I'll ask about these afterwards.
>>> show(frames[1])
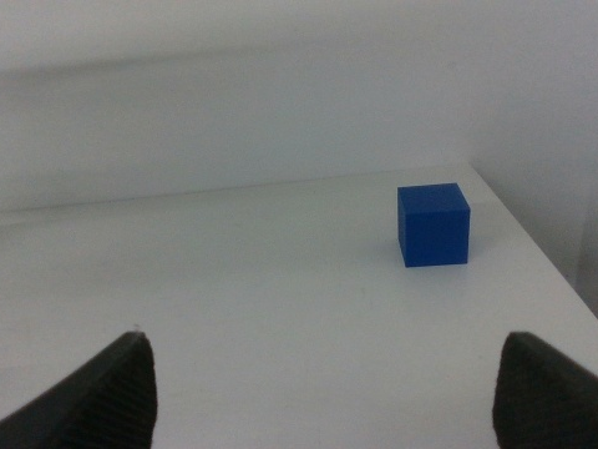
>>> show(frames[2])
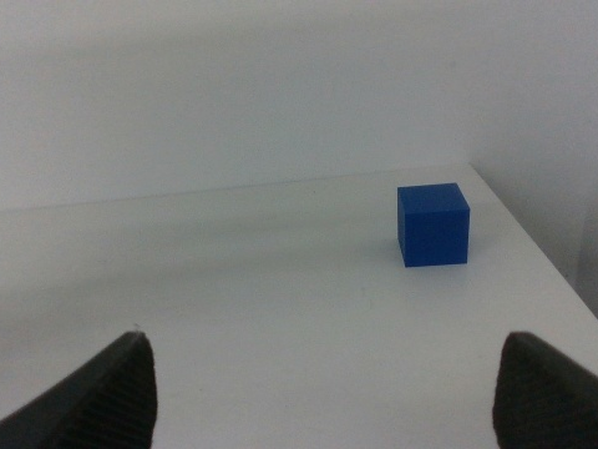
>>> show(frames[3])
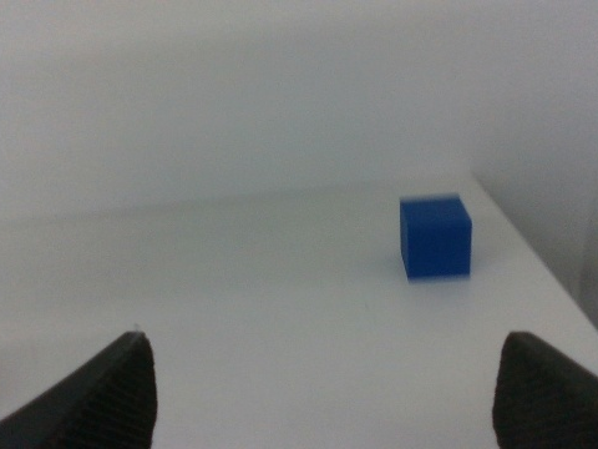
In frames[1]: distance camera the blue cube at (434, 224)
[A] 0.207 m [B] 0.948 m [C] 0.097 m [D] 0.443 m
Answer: [D]
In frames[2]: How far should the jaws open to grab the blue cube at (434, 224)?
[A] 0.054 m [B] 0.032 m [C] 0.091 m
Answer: [A]
